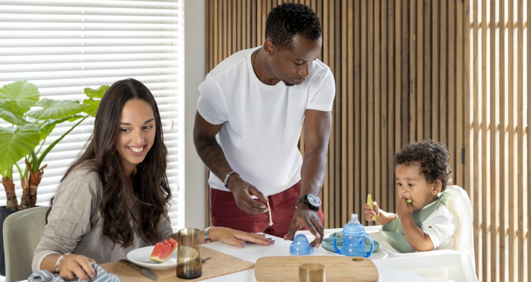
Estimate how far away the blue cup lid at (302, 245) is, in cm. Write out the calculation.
Endpoints: (289, 249), (311, 249)
True size ≈ 8.0 cm
Apparent size = 311 - 289 = 22 px
Focal length ≈ 560 px
Depth = focal length * true size / apparent size = 560 * 8.0 / 22 = 203.6 cm
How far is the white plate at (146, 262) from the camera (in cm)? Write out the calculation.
Endpoints: (126, 254), (177, 261)
True size ≈ 16.3 cm
Apparent size = sqrt((177 - 126)^2 + (261 - 254)^2) = 51 px
Depth = focal length * true size / apparent size = 560 * 16.3 / 51 = 179.0 cm
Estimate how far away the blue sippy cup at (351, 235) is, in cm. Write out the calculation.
Endpoints: (353, 213), (353, 256)
True size ≈ 15.6 cm
Apparent size = 256 - 213 = 43 px
Depth = focal length * true size / apparent size = 560 * 15.6 / 43 = 203.2 cm
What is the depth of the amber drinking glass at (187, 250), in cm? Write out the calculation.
Endpoints: (189, 228), (189, 279)
True size ≈ 15.6 cm
Apparent size = 279 - 228 = 51 px
Depth = focal length * true size / apparent size = 560 * 15.6 / 51 = 171.3 cm
